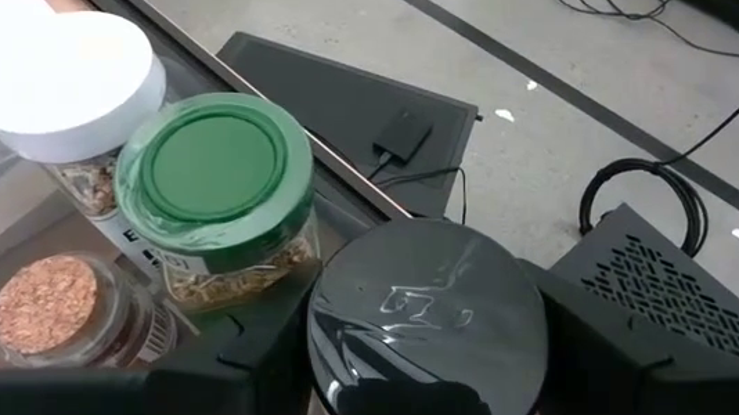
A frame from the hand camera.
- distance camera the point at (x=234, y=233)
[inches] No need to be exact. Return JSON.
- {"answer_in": 4}
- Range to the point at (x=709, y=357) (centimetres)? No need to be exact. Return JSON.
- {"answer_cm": 6}
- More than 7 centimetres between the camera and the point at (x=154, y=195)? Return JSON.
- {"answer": true}
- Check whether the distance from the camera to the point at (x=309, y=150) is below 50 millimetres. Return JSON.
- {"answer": false}
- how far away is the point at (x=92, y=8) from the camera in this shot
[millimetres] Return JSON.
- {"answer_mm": 288}
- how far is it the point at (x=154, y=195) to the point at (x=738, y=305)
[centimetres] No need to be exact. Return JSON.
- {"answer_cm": 64}
